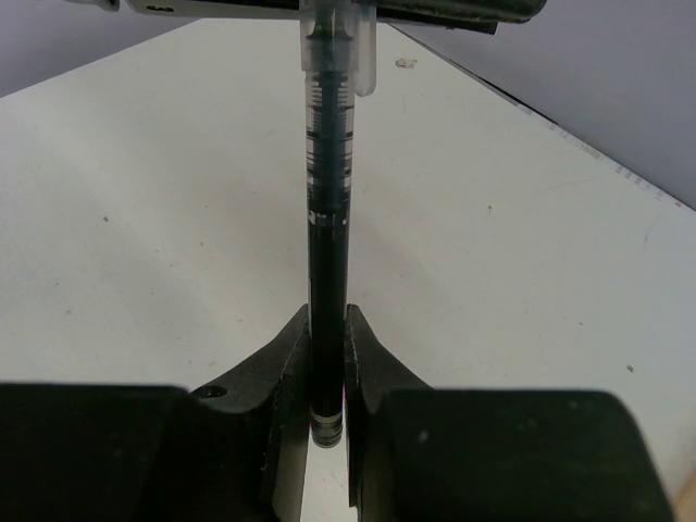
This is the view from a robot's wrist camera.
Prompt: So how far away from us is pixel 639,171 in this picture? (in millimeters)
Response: 532 mm.

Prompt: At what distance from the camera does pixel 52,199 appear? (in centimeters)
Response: 44 cm.

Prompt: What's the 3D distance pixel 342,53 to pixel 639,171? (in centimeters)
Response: 59 cm.

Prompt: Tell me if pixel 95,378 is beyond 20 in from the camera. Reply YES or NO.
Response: NO.

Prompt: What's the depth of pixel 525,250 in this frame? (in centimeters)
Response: 45 cm.

